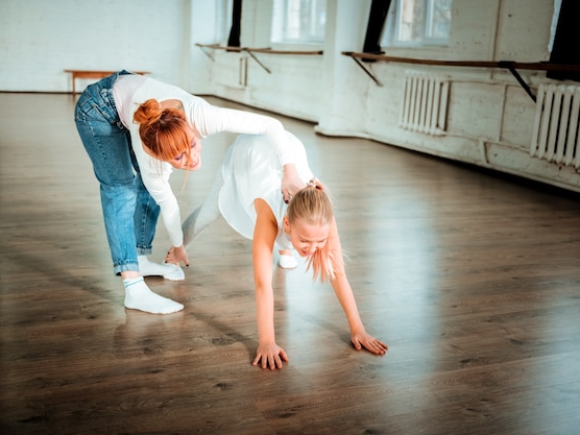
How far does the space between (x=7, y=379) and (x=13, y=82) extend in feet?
34.1

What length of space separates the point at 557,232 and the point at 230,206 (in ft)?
6.88

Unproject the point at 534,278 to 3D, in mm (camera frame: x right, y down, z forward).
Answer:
(1039, 257, 2816)

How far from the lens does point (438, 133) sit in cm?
607

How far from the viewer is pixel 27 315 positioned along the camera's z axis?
2188 mm

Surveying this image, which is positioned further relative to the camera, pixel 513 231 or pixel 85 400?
pixel 513 231

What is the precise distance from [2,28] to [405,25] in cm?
711

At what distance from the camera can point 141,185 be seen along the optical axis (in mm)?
2448

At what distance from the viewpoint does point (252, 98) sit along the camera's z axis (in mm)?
10233

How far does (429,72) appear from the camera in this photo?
6.21 m

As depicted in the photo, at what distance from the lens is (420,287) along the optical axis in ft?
8.68

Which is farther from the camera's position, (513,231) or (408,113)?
(408,113)

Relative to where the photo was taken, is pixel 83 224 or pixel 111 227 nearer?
pixel 111 227

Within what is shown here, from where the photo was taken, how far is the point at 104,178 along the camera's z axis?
2.25 m

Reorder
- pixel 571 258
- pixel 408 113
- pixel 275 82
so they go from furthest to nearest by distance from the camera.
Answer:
pixel 275 82
pixel 408 113
pixel 571 258

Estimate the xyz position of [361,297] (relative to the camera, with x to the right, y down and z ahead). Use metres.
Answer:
(0.27, 0.30, 2.51)

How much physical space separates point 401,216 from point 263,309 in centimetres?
201

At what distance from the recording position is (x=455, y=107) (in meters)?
5.92

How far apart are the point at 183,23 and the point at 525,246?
31.9 ft

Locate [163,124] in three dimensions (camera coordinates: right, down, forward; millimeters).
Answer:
(-350, -256, 1830)

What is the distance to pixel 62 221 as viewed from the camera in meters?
3.38

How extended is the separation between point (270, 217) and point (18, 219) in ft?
6.34

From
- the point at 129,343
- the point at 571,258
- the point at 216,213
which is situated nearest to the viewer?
the point at 129,343
